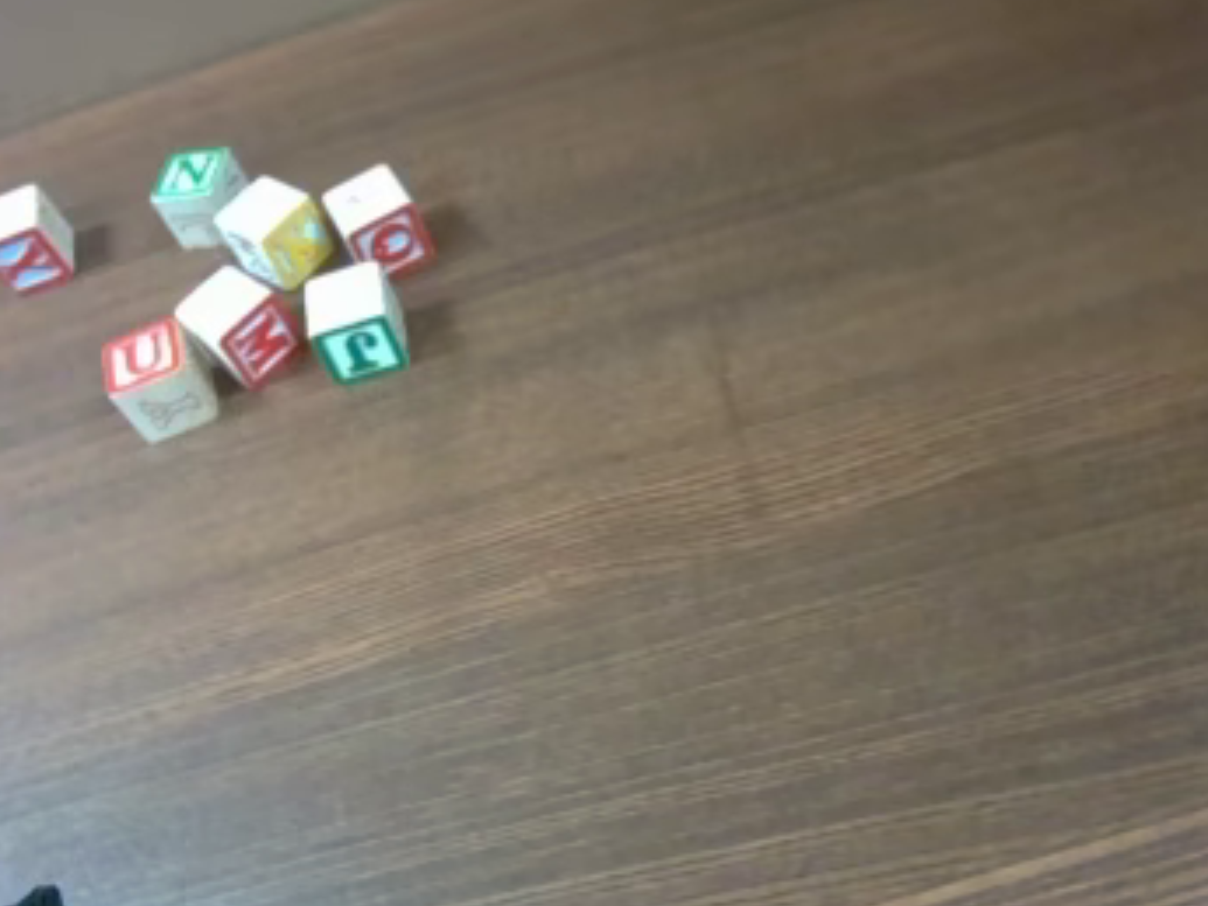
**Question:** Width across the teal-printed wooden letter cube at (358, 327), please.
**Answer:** 3.5 cm

